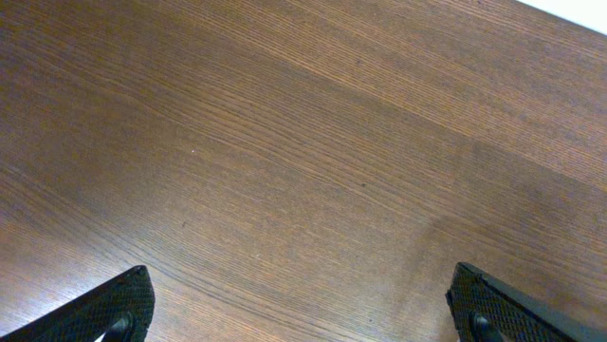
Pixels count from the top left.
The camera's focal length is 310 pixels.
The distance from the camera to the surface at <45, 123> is 13.5 inches.
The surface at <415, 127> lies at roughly 13.1 inches from the camera.
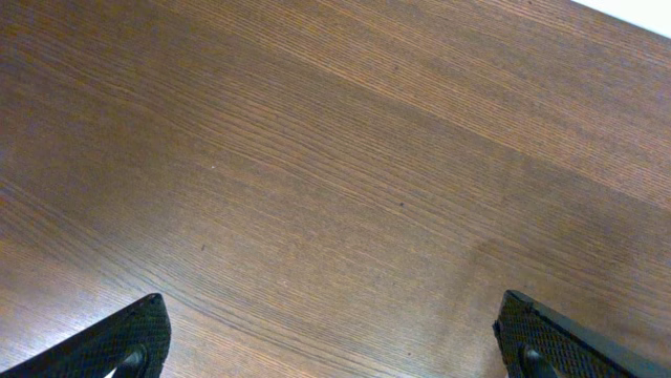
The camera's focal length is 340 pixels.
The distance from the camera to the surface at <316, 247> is 13.3 inches.
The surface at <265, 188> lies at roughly 13.3 inches from the camera.
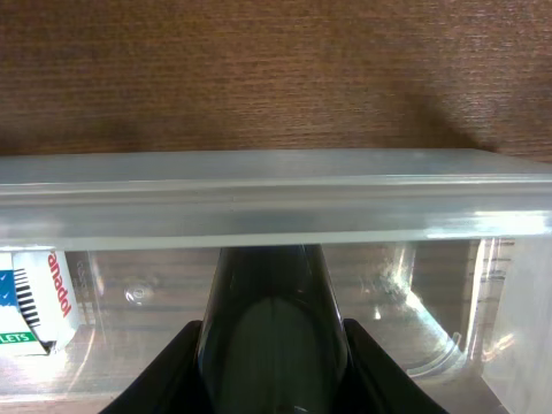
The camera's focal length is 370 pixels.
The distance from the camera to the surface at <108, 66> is 5.3 inches.
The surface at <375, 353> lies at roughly 2.9 inches from the camera.
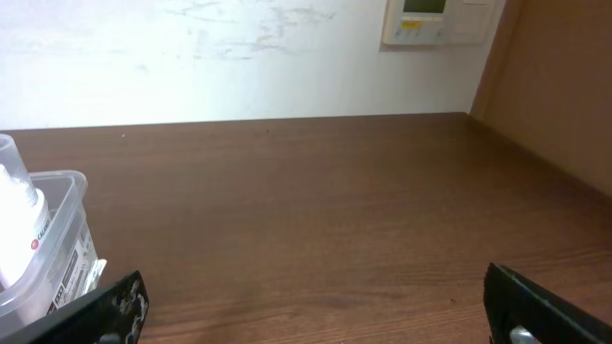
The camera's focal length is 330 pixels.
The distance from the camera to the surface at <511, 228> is 15.1 inches.
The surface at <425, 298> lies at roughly 11.4 inches from the camera.
